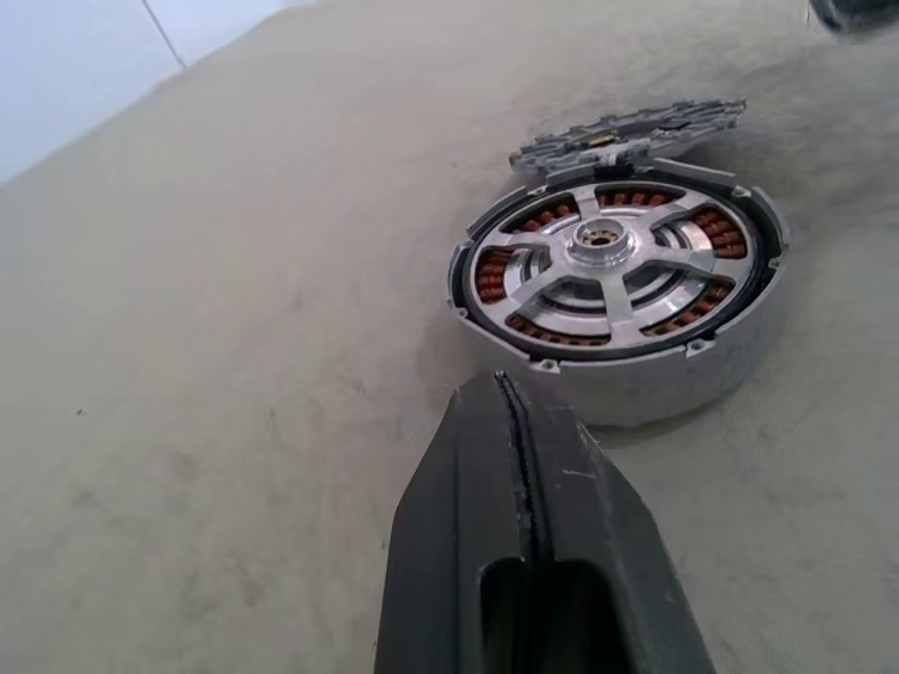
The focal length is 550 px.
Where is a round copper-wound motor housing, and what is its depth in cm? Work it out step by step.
Pixel: (620, 287)
Endpoints: (453, 313), (782, 277)
Size in the image = √((782 − 453)² + (313 − 277)²) = 331 px
Actual size ≈ 8.7 cm
Depth = focal length × actual size ÷ size in the image = 550 × 8.7 ÷ 331 = 14.5 cm
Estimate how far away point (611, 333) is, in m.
0.139
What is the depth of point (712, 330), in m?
0.130
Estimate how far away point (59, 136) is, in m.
0.562
